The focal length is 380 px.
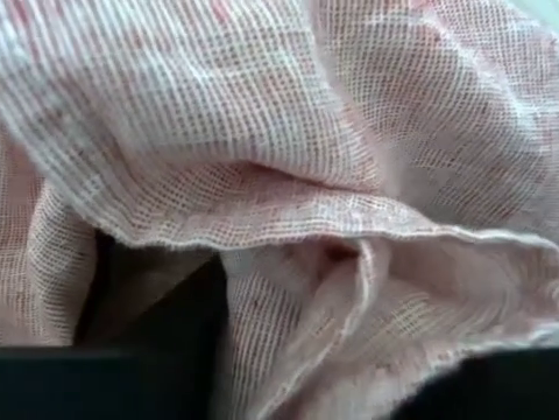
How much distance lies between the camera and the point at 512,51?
103 mm

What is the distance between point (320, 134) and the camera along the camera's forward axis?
74 millimetres

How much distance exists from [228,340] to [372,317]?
2.7 centimetres

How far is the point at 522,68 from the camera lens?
0.339ft

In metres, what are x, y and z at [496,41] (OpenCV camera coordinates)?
(0.056, -0.044, 0.102)

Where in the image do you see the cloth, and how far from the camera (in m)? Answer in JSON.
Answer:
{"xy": [345, 252], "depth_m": 0.074}

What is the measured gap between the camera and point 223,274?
88mm

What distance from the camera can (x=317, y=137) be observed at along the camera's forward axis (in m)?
0.074

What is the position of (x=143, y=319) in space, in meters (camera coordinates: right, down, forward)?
(-0.024, 0.019, 0.065)

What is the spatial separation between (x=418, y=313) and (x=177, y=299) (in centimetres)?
4.6

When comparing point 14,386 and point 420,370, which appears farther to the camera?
point 420,370

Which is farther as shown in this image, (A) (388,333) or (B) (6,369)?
(A) (388,333)

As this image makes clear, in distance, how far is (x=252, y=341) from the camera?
0.072m

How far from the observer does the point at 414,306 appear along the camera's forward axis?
73mm

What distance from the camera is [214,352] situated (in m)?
0.076
